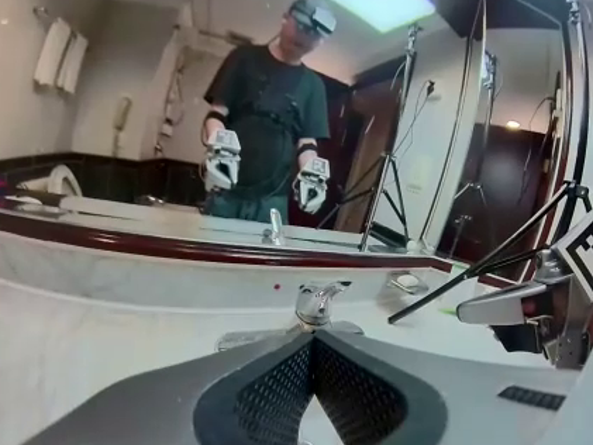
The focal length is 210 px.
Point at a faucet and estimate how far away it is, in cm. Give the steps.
Pixel: (314, 306)
Opposite edges: (299, 289), (330, 305)
Size in the image = √((330 − 299)² + (305 − 289)²) = 35 px
Real size ≈ 5.2 cm
Depth = focal length × real size ÷ size in the image = 210 × 5.2 ÷ 35 = 31.2 cm
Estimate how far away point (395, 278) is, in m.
0.490
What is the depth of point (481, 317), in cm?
18.2
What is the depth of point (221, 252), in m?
0.322
